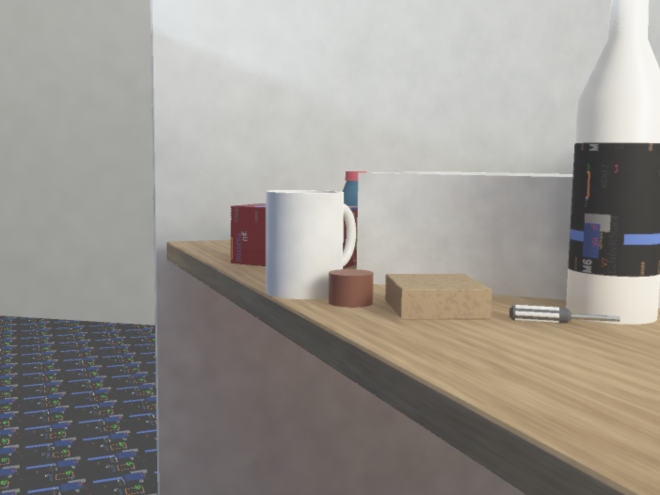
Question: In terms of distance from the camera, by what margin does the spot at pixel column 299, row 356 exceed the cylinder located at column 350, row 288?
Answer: 683 millimetres.

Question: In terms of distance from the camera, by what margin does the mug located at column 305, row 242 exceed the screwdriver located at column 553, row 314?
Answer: 93 millimetres.

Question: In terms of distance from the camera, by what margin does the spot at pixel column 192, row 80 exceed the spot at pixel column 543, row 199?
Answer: 500 millimetres.

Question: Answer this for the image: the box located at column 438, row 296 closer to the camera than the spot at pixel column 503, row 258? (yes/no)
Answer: Yes.

